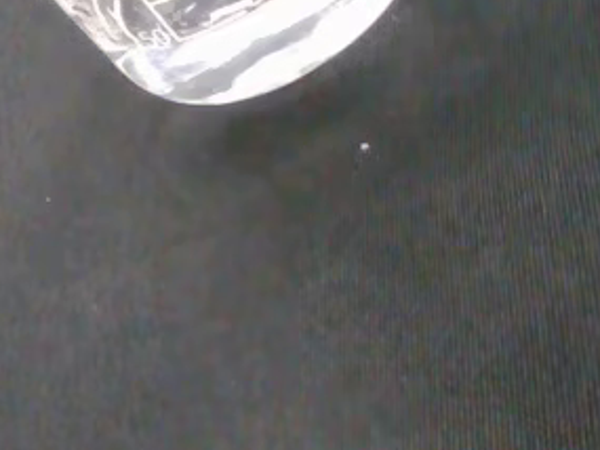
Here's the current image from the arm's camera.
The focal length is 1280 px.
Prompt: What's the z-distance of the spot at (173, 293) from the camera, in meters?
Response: 0.200 meters or so.

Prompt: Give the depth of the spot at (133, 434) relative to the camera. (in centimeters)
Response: It's about 18.7 centimeters away.

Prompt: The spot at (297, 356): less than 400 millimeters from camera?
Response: Yes

